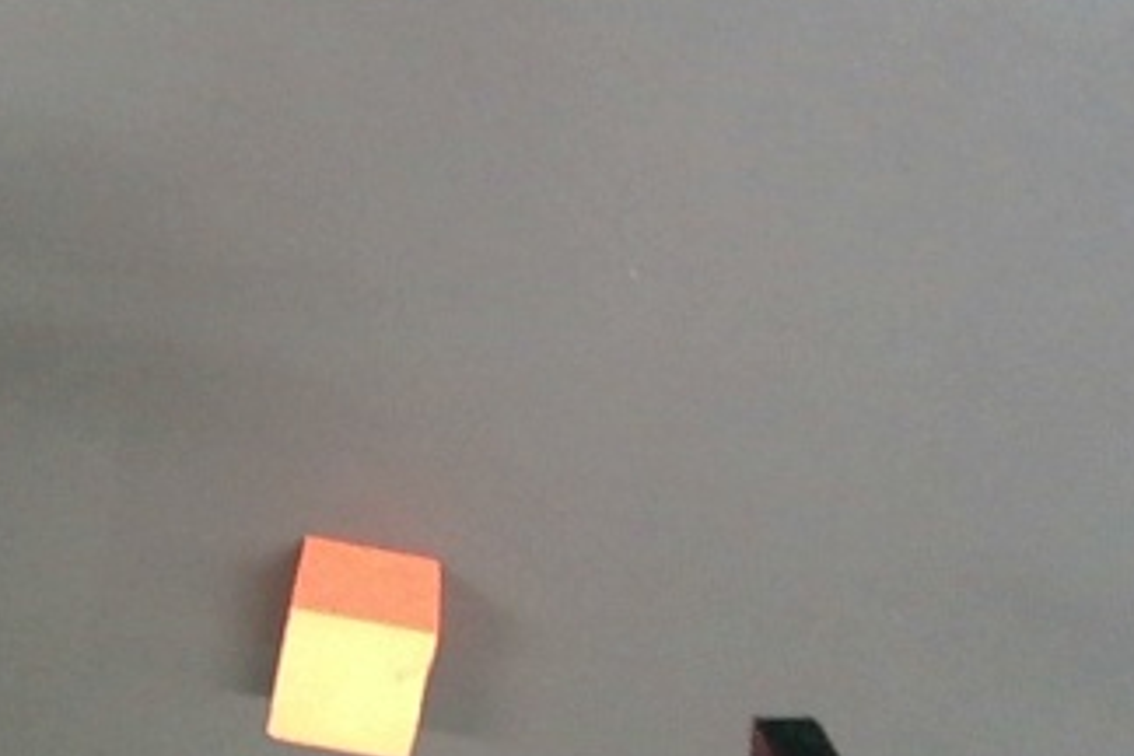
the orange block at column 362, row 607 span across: 2.4 in.
